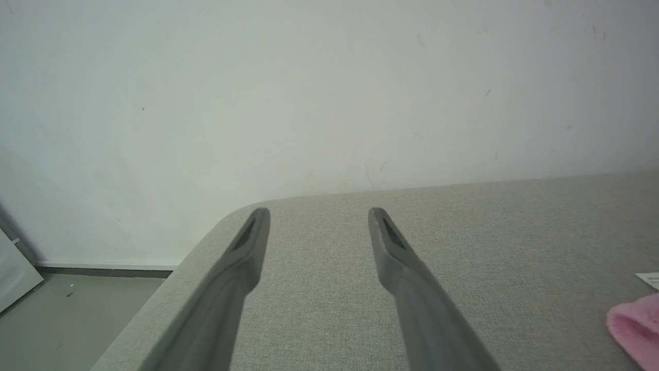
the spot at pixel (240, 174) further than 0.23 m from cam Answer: yes
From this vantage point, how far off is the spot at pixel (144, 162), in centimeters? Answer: About 62.7 cm.
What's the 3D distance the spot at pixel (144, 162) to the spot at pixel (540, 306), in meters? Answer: Looks like 0.777 m.
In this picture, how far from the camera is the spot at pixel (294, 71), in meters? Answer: I'd say 0.453 m.
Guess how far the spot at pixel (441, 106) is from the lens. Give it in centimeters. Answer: It's 44.9 cm away.
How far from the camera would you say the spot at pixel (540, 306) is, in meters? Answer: About 0.193 m from the camera.
